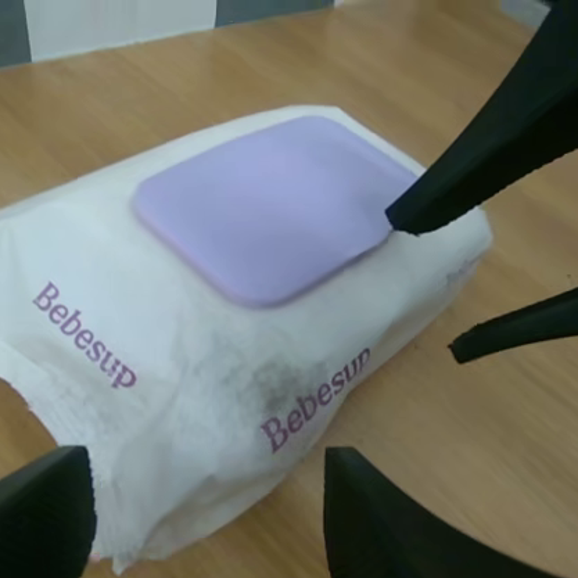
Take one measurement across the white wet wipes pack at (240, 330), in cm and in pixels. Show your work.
Actual size ≈ 11.9 cm
Opposite edges: (95, 172), (327, 426)
Size in the image = √((327 − 95)² + (426 − 172)²) = 344 px
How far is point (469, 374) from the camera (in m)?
0.269
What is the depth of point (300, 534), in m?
0.200
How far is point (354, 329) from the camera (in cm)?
17.7
